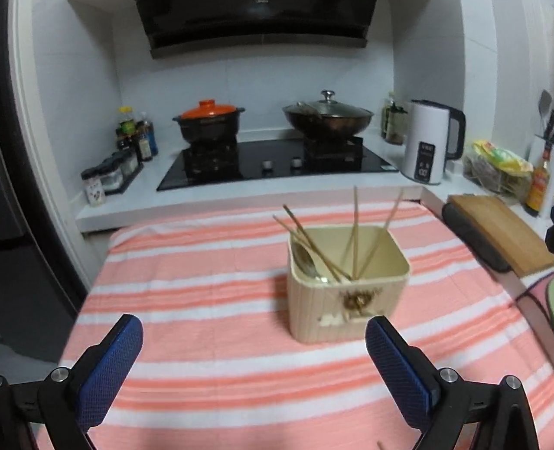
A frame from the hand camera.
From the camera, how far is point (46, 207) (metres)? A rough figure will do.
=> About 0.52 m.
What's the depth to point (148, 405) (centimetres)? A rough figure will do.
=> About 27 cm from the camera.
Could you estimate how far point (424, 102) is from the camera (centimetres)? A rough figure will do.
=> Maybe 65 cm.
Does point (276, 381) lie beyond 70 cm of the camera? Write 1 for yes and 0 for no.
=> 0
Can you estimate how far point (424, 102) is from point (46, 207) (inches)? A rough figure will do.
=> About 43 in apart.
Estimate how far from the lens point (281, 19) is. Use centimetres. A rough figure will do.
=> 79 cm.
